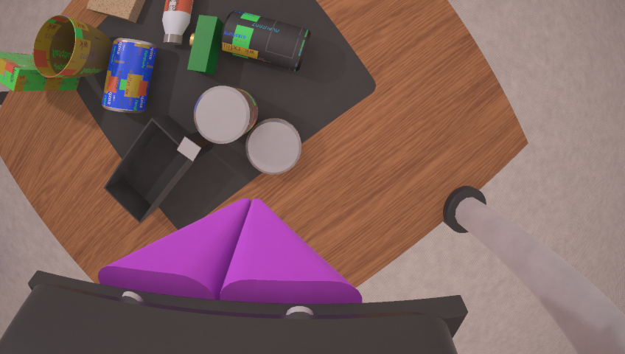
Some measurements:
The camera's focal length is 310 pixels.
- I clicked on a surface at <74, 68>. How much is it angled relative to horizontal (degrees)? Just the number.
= 89
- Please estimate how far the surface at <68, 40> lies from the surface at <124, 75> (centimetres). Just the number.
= 14.4
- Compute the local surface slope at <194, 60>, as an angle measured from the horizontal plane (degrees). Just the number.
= 0
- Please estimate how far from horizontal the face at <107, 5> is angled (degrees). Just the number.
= 0
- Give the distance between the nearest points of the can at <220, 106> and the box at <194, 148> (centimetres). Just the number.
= 1.4
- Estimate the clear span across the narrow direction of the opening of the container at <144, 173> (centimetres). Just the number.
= 8.0
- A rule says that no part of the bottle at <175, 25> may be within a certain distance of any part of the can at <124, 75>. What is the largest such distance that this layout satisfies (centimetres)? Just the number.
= 1.2
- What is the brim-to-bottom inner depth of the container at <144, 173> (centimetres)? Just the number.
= 6.4
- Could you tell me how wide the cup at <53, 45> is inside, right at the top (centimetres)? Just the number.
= 8.8
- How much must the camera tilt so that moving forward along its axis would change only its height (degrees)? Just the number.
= 14
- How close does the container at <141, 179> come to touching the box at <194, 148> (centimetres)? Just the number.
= 0.4
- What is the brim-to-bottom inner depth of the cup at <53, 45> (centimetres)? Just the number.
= 13.8
